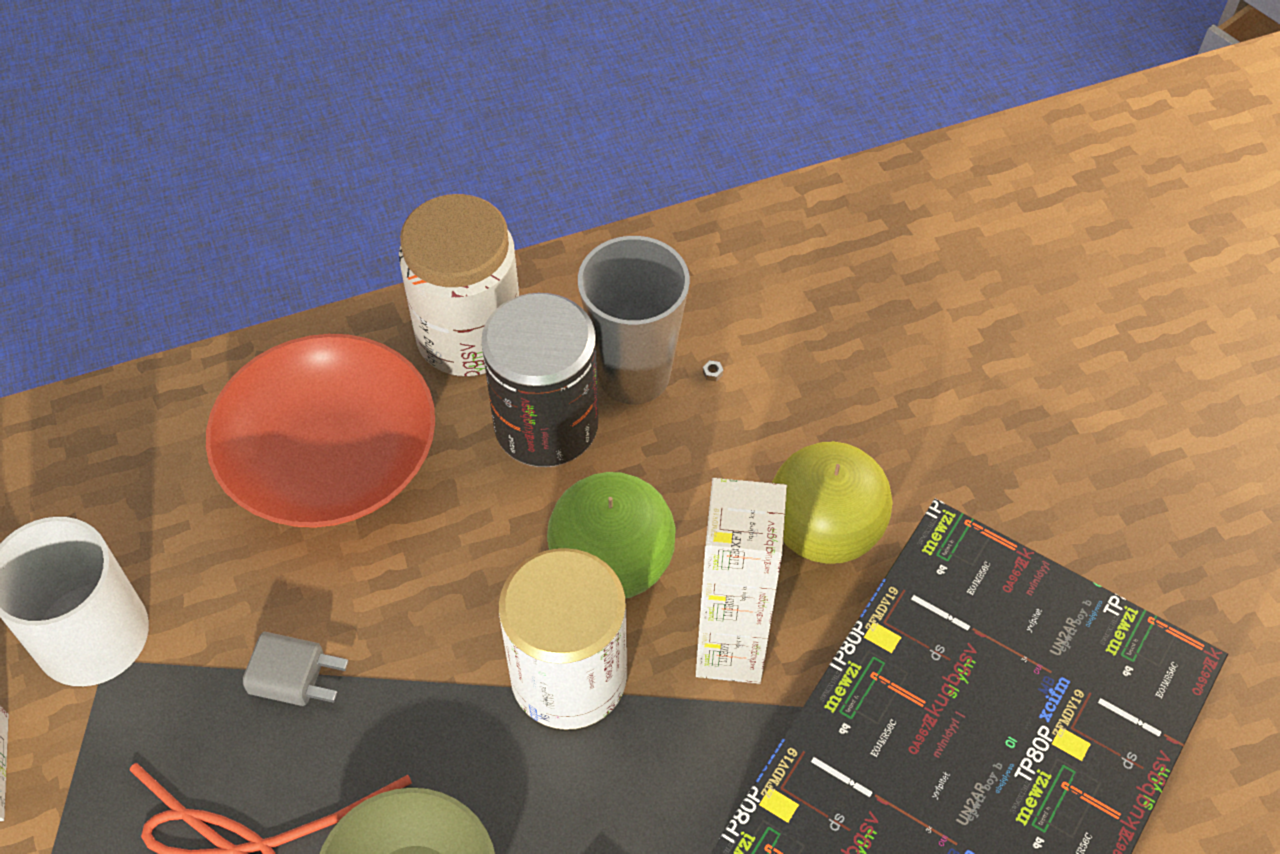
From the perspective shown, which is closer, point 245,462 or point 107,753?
point 107,753

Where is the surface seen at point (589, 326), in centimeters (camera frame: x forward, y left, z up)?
(101.4, 3.3, 6.6)

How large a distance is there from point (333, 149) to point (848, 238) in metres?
1.136

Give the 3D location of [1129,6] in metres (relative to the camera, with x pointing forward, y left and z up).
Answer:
(2.292, -0.722, 0.620)

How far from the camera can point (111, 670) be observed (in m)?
0.991

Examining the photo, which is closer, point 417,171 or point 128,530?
point 128,530

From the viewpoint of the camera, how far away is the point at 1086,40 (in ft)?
7.394

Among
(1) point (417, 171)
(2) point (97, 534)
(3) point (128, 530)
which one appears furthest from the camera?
(1) point (417, 171)

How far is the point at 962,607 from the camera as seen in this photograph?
3.180 feet

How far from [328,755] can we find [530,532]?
0.199 m

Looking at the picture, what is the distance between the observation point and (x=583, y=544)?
97.4cm

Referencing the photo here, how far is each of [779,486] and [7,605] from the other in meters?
0.484

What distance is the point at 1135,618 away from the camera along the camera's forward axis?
3.167 feet

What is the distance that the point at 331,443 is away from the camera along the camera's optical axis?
3.574ft

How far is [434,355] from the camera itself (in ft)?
3.632

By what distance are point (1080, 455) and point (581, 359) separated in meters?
0.363

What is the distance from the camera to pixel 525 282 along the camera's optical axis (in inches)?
46.09
